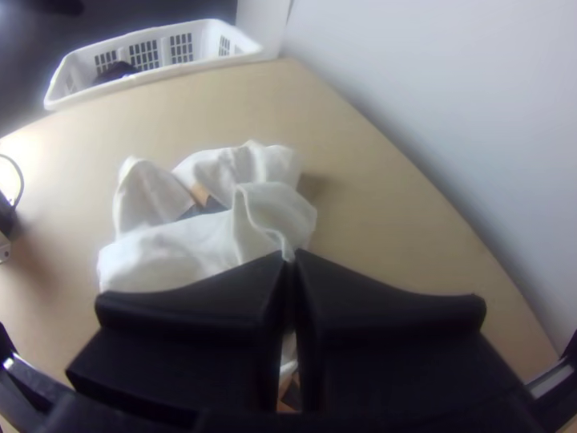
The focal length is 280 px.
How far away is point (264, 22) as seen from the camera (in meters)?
1.03

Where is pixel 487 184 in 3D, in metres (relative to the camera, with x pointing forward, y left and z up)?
(0.495, -0.444, 0.059)

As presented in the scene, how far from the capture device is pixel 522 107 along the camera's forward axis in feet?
1.17

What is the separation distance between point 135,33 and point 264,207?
3.012 feet

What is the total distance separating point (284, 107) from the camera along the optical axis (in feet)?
1.58

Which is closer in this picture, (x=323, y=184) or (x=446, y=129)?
(x=323, y=184)

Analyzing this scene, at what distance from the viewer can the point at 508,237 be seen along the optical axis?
482 millimetres

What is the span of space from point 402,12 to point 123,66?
0.84 metres

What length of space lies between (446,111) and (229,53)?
64.7cm

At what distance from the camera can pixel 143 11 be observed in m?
0.95

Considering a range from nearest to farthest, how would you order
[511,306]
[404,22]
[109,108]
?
[511,306] < [109,108] < [404,22]

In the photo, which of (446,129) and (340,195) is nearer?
(340,195)

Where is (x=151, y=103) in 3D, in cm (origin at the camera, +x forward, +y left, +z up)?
(43.5, 25.8, 20.4)

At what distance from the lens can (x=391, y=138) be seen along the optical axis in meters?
0.70

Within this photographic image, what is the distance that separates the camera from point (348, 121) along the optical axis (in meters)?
0.49

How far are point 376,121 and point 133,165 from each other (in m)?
0.67

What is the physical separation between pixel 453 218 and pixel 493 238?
0.812 ft

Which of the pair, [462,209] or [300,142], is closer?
[300,142]

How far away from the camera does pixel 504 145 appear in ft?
1.40

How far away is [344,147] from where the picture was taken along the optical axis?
17.56 inches

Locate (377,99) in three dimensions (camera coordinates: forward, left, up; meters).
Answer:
(0.692, -0.249, 0.321)

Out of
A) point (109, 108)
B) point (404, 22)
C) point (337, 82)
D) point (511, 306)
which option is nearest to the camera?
point (511, 306)

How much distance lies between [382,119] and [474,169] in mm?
300
